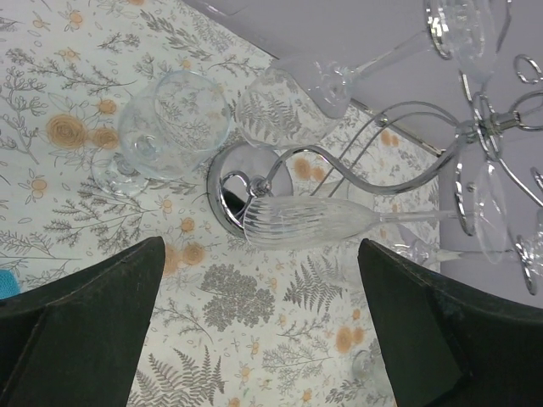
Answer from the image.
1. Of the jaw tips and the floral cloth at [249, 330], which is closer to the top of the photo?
the jaw tips
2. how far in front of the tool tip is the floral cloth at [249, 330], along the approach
8.6 cm
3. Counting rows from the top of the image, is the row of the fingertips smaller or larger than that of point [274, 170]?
larger
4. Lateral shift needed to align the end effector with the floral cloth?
left: 2.1 cm
